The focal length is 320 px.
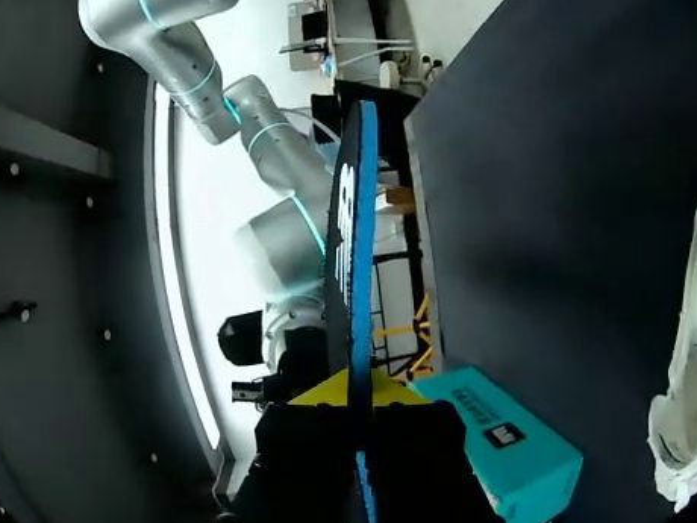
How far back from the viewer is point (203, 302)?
122.97 inches

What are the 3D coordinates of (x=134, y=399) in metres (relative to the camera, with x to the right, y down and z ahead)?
(-2.299, 1.488, 2.629)

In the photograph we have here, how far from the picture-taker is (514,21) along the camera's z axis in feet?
1.063

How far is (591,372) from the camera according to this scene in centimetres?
31.0

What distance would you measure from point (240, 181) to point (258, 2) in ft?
7.611

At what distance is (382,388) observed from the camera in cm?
9.7

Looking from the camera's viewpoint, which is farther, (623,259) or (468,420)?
(468,420)

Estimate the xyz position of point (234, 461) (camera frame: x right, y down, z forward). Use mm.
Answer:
(-1461, 2524, 3284)

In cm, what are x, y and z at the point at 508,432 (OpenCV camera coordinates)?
(25.2, 27.9, 41.5)

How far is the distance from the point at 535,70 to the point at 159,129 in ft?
10.950

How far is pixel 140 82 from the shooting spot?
2.495m

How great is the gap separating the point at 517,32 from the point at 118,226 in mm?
3393

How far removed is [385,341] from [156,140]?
10.330 feet

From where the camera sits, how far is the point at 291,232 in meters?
0.351

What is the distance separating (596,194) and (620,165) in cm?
5.2

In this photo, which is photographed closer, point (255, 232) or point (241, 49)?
point (255, 232)

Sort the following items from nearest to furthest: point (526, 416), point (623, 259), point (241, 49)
point (623, 259) < point (526, 416) < point (241, 49)

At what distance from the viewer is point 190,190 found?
3012 mm

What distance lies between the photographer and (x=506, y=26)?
345 mm

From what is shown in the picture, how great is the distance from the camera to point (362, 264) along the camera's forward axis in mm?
91

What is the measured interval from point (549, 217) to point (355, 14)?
3.886 meters

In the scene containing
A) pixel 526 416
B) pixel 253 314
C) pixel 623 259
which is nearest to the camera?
pixel 623 259

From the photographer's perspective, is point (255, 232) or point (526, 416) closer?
point (255, 232)
